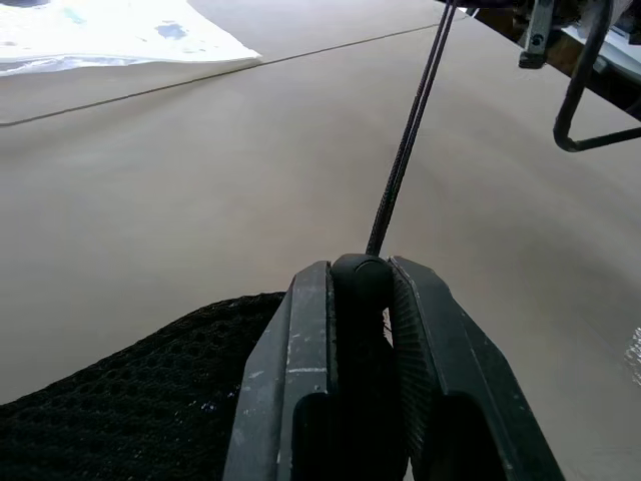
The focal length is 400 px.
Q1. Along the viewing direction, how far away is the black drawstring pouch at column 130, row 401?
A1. 74 millimeters

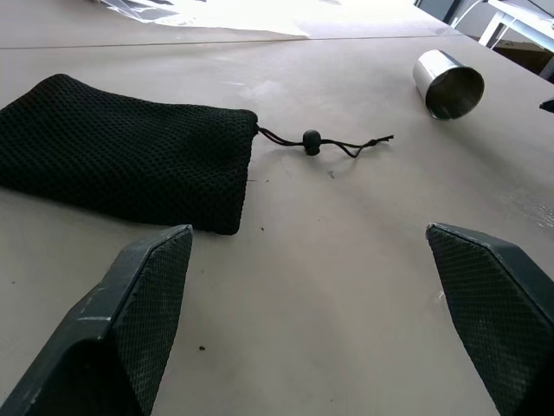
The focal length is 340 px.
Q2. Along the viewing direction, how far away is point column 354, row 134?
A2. 289 millimeters

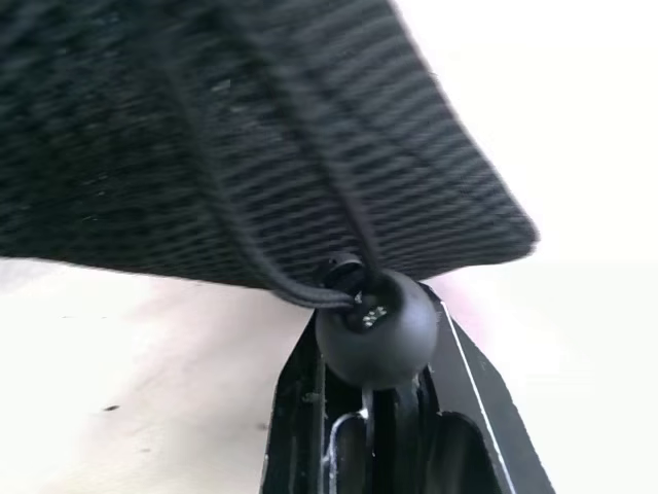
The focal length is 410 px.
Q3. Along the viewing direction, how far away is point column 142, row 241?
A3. 64 millimeters

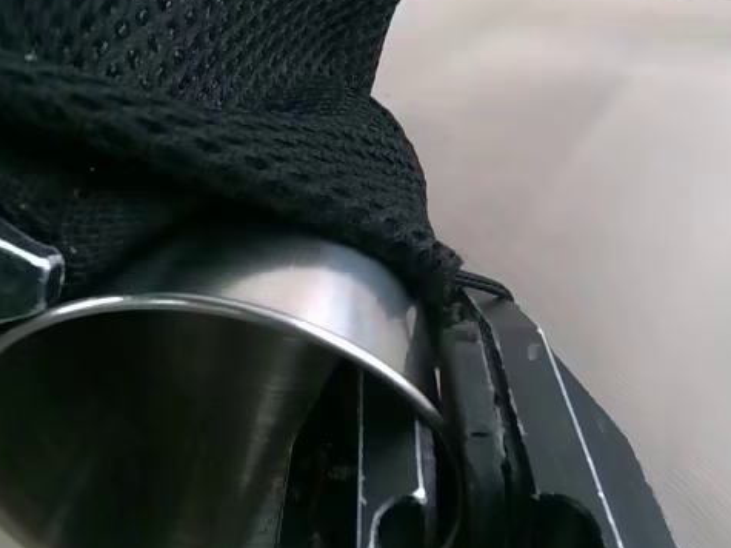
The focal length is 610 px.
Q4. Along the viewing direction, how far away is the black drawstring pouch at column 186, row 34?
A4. 74 millimeters

